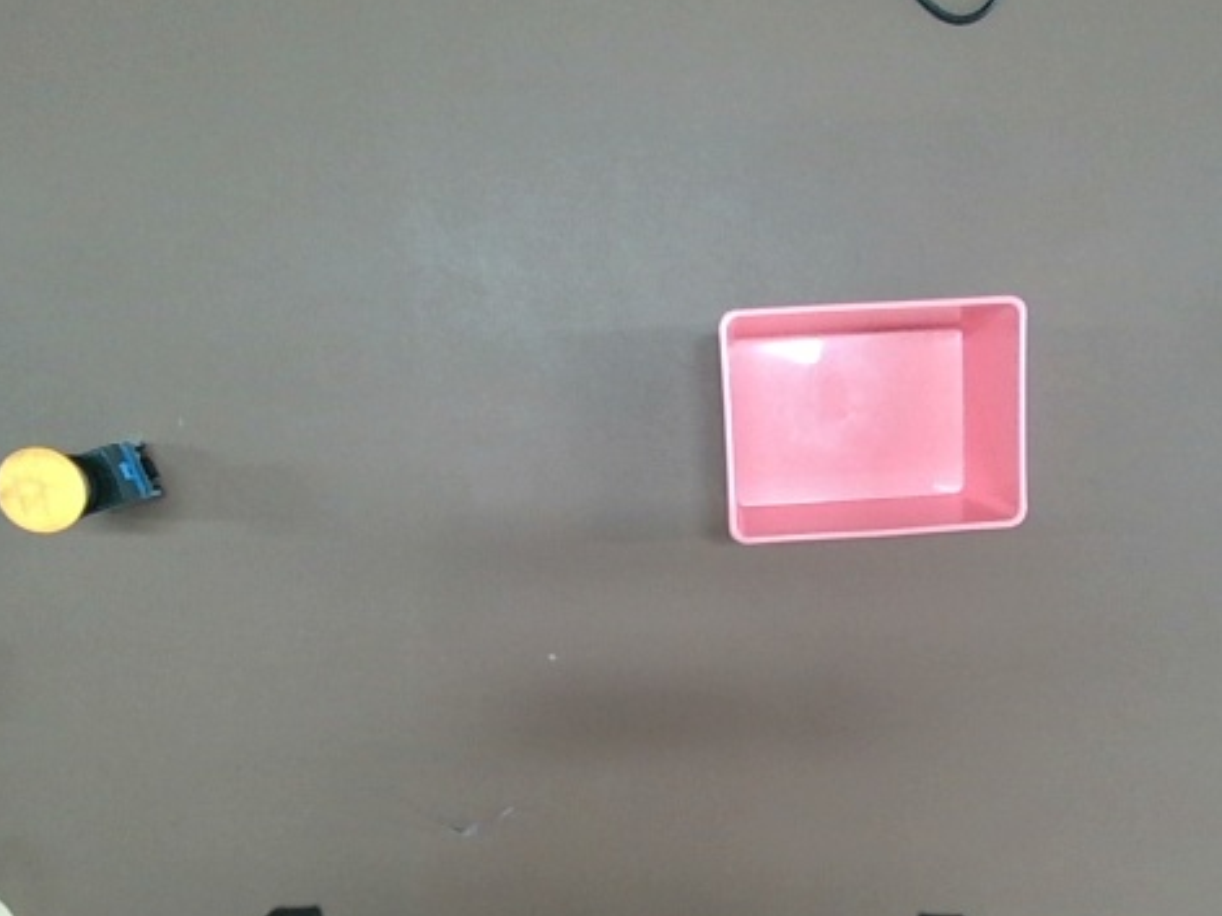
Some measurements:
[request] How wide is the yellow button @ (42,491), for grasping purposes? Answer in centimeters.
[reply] 4.0 centimeters
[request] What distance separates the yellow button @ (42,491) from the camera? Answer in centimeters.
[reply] 45.2 centimeters
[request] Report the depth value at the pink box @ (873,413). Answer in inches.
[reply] 21.5 inches
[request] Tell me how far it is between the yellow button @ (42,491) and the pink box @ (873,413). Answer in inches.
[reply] 16.0 inches
